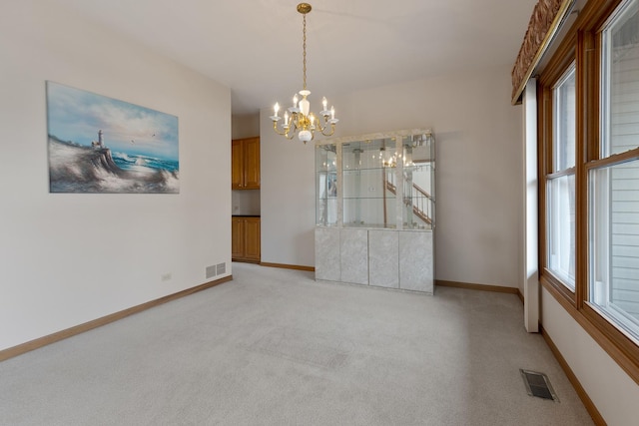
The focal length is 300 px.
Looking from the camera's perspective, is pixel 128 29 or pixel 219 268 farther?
pixel 219 268

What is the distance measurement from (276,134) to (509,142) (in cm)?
391

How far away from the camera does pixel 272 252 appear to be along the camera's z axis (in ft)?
19.7

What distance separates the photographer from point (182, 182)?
13.5 feet

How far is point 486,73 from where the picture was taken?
168 inches

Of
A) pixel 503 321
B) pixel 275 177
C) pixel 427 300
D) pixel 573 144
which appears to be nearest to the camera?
pixel 573 144

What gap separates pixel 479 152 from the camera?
432 centimetres

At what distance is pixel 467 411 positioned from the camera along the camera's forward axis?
1.82 metres

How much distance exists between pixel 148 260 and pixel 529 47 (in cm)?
450

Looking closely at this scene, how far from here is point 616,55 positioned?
174 cm

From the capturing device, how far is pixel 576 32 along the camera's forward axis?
79.4 inches

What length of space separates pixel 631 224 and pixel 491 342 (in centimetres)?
156

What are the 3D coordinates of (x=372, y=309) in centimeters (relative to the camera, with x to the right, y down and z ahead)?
(64, 116, 360)

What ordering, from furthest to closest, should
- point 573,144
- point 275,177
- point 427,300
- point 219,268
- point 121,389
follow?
1. point 275,177
2. point 219,268
3. point 427,300
4. point 573,144
5. point 121,389

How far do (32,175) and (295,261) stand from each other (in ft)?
13.1

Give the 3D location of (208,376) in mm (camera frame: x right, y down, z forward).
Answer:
(-816, 1200, 2199)

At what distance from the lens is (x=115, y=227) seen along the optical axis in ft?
10.9

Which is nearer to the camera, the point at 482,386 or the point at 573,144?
the point at 482,386

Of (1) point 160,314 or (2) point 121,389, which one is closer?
(2) point 121,389

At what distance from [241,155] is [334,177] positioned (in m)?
2.63

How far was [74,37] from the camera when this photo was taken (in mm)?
2947

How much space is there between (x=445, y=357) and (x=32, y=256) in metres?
3.67

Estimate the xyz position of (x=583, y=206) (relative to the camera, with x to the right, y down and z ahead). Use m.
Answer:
(1.76, -0.05, 2.00)
